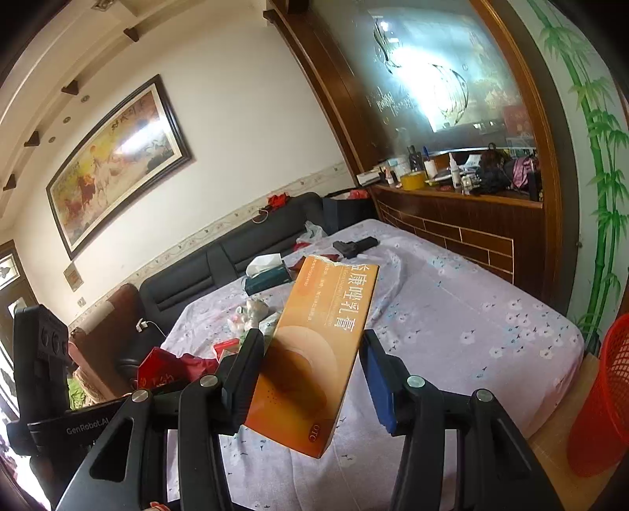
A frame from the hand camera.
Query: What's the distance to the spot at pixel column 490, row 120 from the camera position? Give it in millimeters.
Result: 450
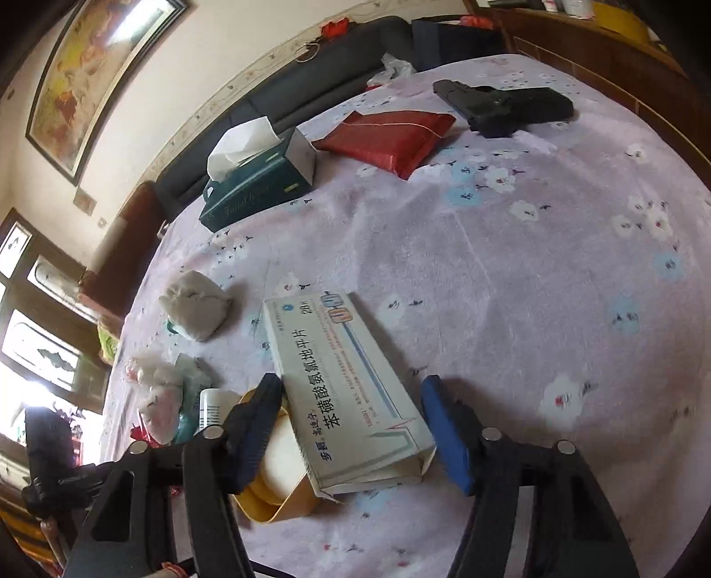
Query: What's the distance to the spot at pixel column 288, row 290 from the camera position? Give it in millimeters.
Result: 208
